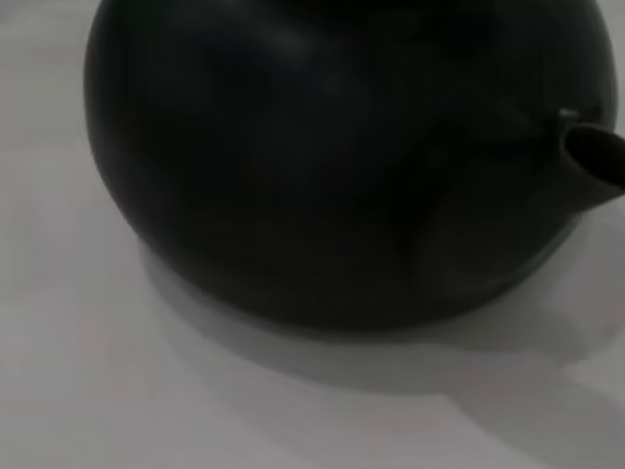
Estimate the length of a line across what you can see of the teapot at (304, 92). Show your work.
Actual span ≈ 12.4 cm
Edges: (86, 92), (616, 92)
Span in pixels = 616 - 86 = 530 px
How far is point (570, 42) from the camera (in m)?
0.265
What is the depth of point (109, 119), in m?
0.273
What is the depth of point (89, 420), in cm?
26.6
